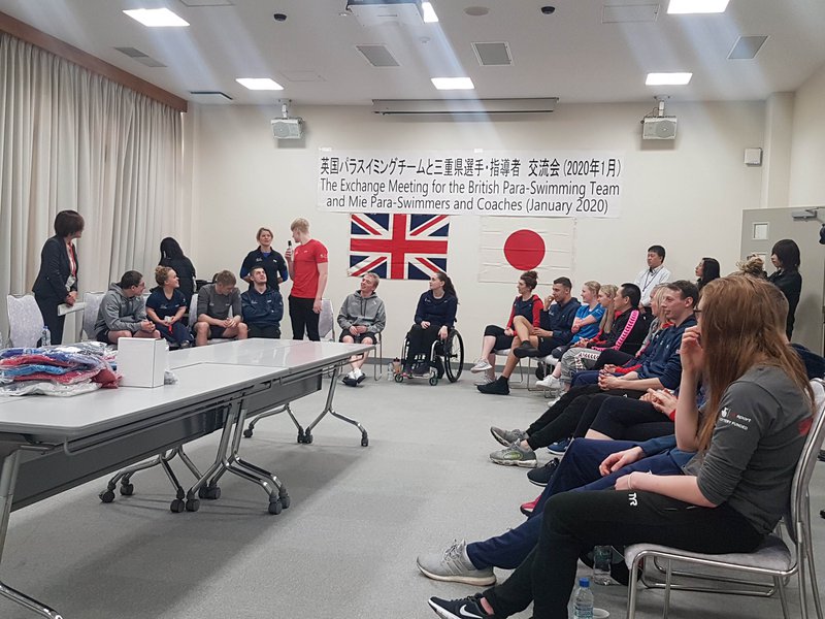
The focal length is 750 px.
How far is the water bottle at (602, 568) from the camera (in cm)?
262.1
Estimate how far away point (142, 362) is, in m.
2.59
